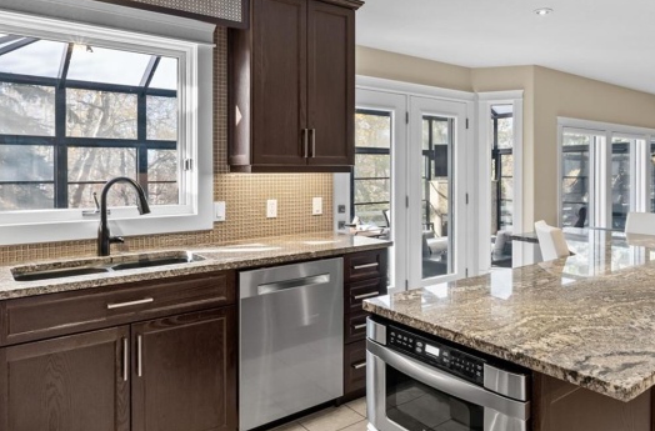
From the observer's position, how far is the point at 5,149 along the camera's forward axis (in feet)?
8.76

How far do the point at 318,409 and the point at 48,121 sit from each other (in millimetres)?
2097

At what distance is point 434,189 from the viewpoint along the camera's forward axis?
188 inches

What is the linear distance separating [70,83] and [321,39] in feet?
4.45

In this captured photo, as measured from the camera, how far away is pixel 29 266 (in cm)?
256

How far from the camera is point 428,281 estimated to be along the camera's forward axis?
4.71m

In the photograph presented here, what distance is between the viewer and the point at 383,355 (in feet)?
5.68

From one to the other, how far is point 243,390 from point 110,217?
3.67 ft

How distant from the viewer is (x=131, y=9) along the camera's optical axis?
9.10ft

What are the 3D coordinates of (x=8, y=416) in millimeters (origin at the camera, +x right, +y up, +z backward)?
(-1193, -760, -2191)

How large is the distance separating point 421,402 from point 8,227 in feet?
6.80

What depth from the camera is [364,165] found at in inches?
169

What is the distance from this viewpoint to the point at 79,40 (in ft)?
9.19

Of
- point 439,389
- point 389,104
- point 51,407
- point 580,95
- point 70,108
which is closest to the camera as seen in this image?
point 439,389

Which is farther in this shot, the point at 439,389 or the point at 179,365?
the point at 179,365

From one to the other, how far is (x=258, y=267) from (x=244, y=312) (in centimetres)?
23

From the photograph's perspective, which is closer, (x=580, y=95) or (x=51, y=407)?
(x=51, y=407)

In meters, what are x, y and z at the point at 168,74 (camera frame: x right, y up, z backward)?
(-0.88, 0.80, -3.11)

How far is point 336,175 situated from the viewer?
3.91 metres

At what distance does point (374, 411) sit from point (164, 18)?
2.27 m

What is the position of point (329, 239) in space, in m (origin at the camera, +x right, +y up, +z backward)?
(0.02, -0.15, -3.38)

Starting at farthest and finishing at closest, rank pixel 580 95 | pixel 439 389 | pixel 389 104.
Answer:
pixel 580 95
pixel 389 104
pixel 439 389
